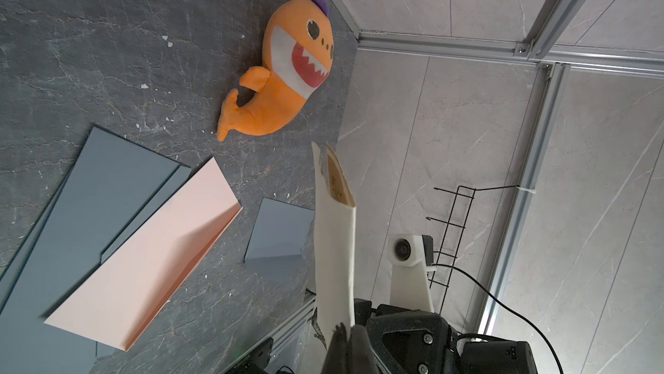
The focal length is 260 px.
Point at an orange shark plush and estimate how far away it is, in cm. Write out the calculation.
Pixel: (278, 81)
Endpoints: (250, 135), (324, 1)
Apparent size = √((324 − 250)² + (135 − 1)²) = 153 px
Real size ≈ 21.6 cm
Distance from the camera = focal length × real size / apparent size = 260 × 21.6 / 153 = 36.7 cm
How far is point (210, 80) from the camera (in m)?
0.337
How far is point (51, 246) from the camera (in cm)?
23.6
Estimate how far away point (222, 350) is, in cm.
49.4
